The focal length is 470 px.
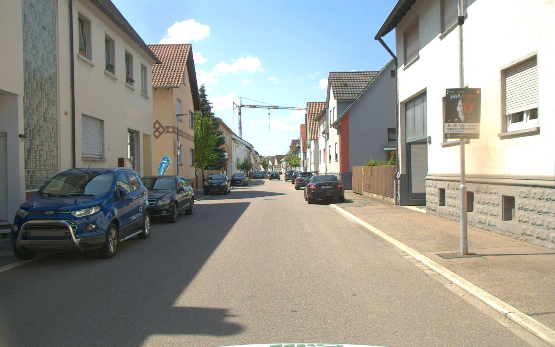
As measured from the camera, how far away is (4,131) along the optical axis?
11348mm

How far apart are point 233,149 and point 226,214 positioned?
62.6m

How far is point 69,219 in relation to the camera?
26.4ft

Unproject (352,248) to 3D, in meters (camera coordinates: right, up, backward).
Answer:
(1.43, -1.49, -9.42)

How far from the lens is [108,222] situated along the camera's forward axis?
8530 mm

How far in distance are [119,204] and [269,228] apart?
4665 millimetres

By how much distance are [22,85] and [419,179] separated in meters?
14.3

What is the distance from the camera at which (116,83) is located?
18368 millimetres

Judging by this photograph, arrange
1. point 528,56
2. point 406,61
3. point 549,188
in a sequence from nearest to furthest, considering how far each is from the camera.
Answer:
point 549,188, point 528,56, point 406,61

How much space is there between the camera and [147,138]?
929 inches

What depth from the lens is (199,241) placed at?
10622mm

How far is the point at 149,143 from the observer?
23618mm

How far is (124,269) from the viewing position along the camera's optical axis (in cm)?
776

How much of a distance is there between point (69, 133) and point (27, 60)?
107 inches

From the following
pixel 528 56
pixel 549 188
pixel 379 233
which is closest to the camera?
pixel 549 188

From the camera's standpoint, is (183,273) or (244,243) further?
(244,243)

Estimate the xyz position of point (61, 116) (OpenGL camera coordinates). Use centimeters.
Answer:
(-643, 149, -1359)

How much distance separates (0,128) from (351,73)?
105 feet

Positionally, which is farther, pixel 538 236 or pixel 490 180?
pixel 490 180

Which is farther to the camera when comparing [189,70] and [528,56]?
[189,70]

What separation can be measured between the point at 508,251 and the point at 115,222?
288 inches

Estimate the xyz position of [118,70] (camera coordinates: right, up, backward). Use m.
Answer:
(-6.55, 3.83, -18.71)

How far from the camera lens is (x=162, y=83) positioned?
28.5 m
